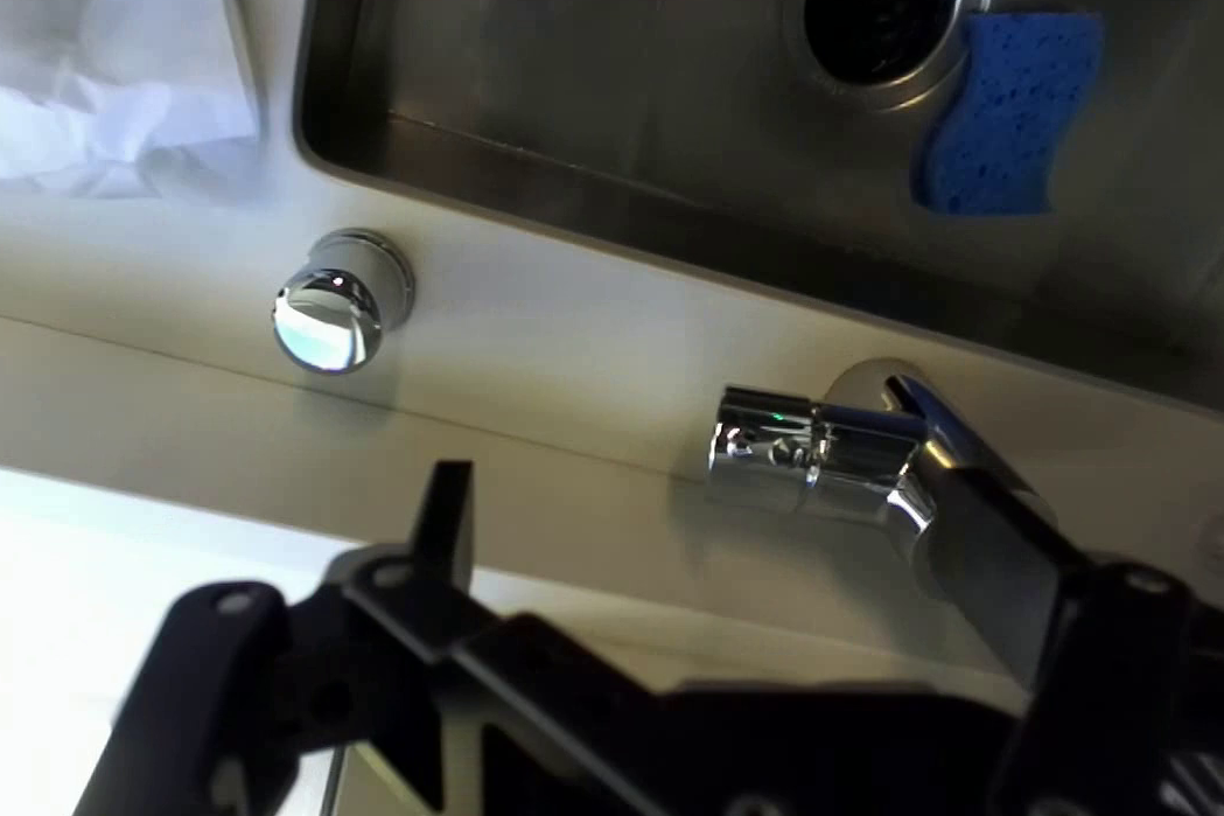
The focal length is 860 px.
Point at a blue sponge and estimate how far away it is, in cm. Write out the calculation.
Pixel: (1035, 50)
Endpoints: (960, 95), (1066, 129)
Size in the image = sqrt((1066 - 960)^2 + (129 - 95)^2) = 111 px
Physical size: about 6.5 cm
Depth = focal length * physical size / size in the image = 860 * 6.5 / 111 = 50.4 cm
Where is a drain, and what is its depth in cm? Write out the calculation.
Pixel: (875, 21)
Endpoints: (805, 33), (944, 33)
Size in the image = 944 - 805 = 139 px
Physical size: about 8.0 cm
Depth = focal length * physical size / size in the image = 860 * 8.0 / 139 = 49.5 cm
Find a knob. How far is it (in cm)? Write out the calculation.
Pixel: (345, 299)
Endpoints: (304, 268), (382, 338)
Size in the image = sqrt((382 - 304)^2 + (338 - 268)^2) = 105 px
Physical size: about 3.7 cm
Depth = focal length * physical size / size in the image = 860 * 3.7 / 105 = 30.3 cm
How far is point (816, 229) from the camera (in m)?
0.536
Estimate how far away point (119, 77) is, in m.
0.286
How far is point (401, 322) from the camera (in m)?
0.359
